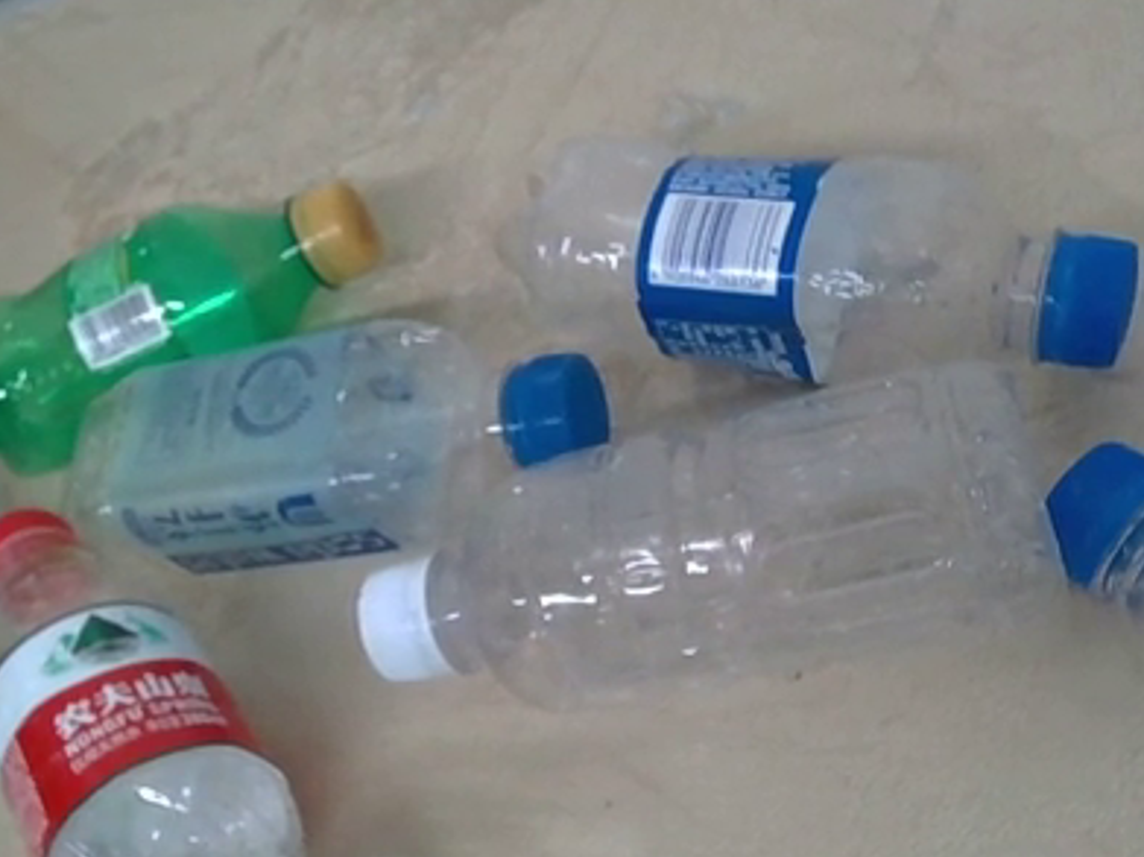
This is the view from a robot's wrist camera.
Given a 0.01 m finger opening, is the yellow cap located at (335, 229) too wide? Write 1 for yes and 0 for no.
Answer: 1
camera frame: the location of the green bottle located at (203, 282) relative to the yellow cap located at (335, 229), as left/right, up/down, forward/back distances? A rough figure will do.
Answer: left 0.04 m, down 0.02 m and forward 0.00 m
